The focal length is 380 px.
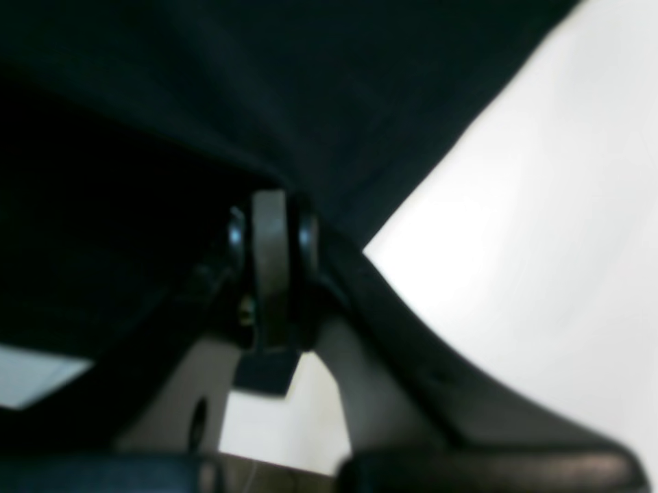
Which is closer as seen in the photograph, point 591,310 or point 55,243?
point 55,243

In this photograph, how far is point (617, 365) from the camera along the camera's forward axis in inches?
9.01

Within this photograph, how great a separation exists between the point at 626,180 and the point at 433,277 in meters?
0.124

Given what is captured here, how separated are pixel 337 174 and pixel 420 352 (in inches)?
4.36

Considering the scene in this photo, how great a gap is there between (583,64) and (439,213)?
0.112 meters

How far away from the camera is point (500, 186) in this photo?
7.66 inches

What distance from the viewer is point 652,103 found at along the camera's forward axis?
22.1 centimetres

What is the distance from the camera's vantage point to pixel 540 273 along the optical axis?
8.13 inches

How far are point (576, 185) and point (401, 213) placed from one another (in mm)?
100

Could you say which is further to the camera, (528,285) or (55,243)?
(528,285)

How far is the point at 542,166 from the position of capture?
0.660 ft

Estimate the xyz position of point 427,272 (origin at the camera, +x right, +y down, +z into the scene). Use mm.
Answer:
(46, 12, 184)

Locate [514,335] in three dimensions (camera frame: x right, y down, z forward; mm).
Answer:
(94, 45, 204)

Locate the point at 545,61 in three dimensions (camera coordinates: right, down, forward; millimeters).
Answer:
(107, -92, 200)

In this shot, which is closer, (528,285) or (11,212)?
(11,212)

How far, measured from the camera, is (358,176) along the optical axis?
16.6 centimetres

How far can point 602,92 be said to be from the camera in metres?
0.210

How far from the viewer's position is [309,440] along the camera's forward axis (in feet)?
0.553

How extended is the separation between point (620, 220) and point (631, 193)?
1.6cm

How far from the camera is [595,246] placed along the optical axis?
0.216 meters

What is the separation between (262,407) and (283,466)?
0.097 ft
